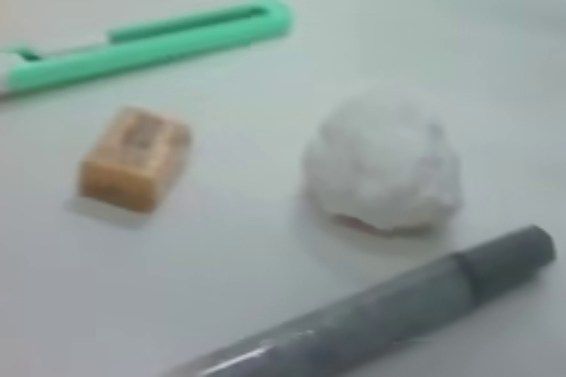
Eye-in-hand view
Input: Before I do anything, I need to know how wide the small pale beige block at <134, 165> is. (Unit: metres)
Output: 0.025 m
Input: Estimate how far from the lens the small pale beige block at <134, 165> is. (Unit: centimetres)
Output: 36.5 cm
